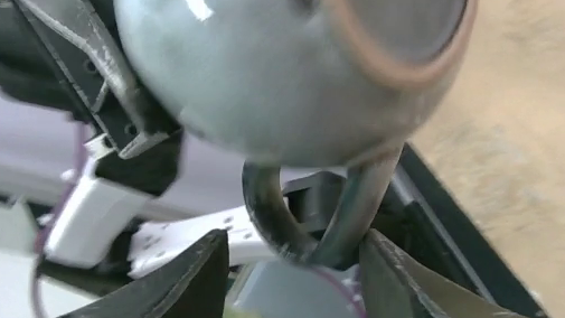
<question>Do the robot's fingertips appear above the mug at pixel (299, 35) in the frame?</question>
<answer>no</answer>
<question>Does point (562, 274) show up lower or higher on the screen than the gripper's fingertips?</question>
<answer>lower</answer>
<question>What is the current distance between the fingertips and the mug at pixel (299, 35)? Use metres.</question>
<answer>0.08</answer>
